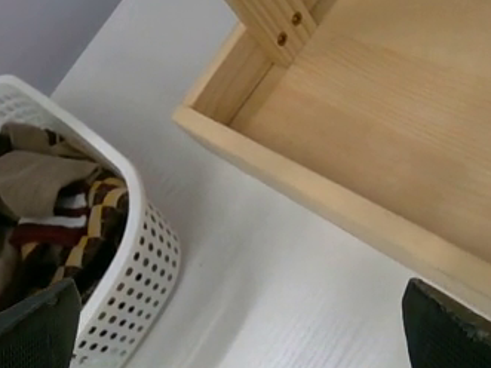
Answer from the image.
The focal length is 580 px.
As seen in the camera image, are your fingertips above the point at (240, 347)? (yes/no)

Yes.

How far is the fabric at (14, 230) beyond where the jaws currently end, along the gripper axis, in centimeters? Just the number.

22

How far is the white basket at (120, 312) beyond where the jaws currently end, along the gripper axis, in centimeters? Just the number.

13

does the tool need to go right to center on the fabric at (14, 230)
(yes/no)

No.

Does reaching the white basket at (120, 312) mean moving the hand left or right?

left

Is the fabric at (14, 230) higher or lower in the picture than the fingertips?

Higher.

